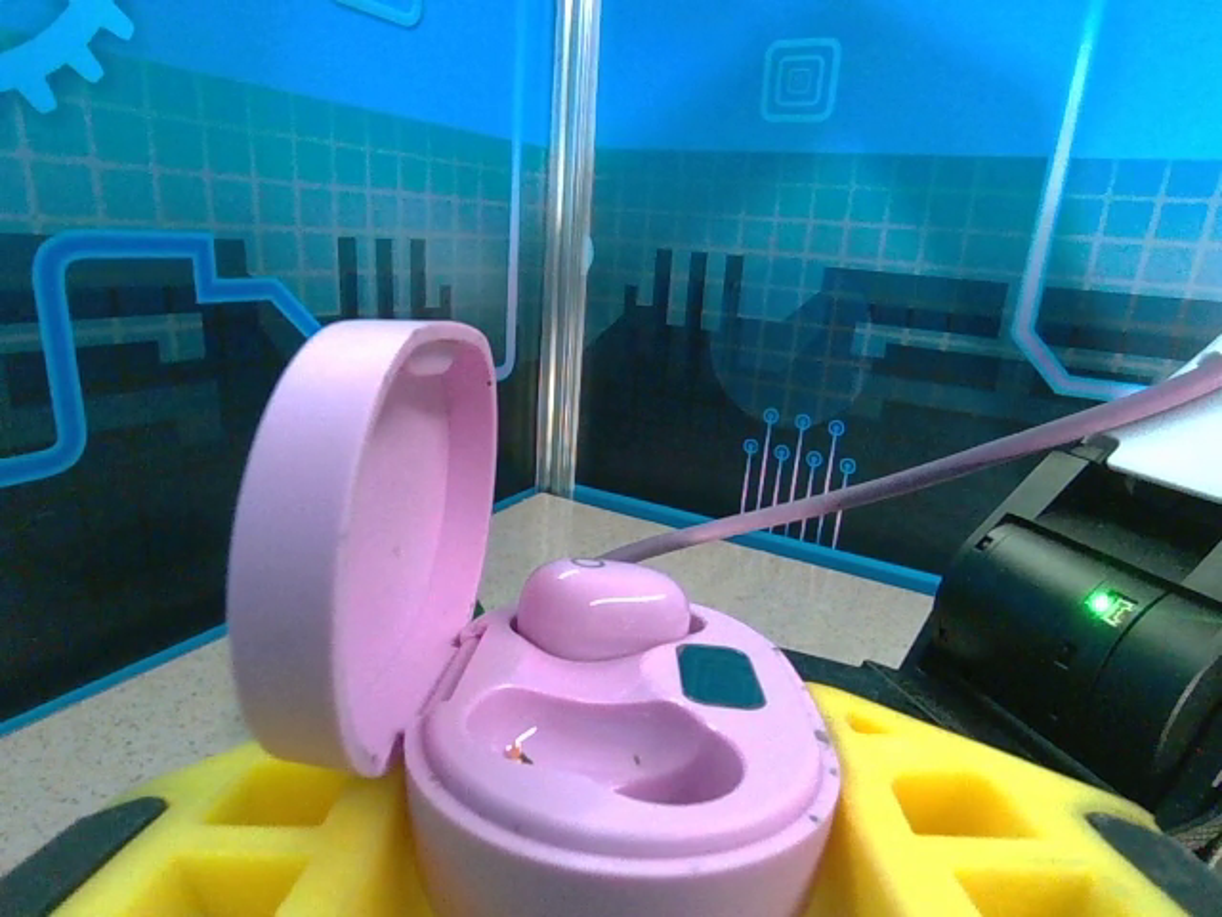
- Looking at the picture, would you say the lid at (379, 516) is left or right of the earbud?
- Left
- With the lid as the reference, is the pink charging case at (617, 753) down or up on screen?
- Down
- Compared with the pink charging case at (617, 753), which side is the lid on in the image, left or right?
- Left
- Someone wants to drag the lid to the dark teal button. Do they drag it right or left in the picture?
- Right
